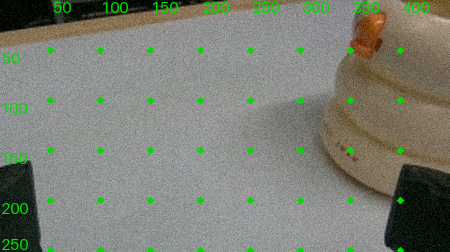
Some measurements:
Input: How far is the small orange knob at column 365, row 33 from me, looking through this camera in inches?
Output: 7
